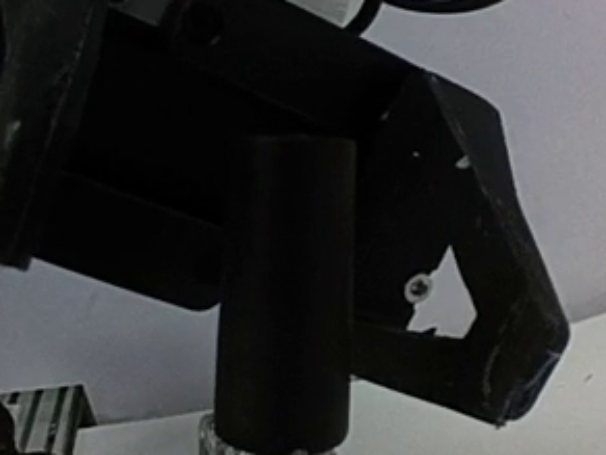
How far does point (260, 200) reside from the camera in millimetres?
75

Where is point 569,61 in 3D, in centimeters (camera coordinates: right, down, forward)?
(25.8, -15.4, 64.3)

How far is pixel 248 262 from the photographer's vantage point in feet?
0.25

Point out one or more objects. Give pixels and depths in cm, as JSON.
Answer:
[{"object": "tall black cap", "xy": [287, 285], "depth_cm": 7.5}]

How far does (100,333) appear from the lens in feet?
2.31

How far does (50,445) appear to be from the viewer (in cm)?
65.3

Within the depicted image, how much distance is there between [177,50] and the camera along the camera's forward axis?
0.14 m

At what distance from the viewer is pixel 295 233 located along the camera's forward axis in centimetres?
7.5

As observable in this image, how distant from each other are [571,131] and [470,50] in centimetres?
14.1

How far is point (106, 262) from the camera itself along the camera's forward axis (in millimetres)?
145

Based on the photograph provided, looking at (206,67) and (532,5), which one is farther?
(532,5)

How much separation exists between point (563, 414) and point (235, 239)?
615mm

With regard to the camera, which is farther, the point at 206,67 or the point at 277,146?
the point at 206,67

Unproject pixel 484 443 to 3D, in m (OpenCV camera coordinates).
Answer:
(0.160, 0.193, 0.602)

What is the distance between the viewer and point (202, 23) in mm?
137

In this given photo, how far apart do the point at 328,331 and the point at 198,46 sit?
80 millimetres

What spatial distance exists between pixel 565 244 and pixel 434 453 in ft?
0.88

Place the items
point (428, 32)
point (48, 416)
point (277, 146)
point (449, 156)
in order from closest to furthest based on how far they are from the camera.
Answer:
point (277, 146) < point (449, 156) < point (428, 32) < point (48, 416)
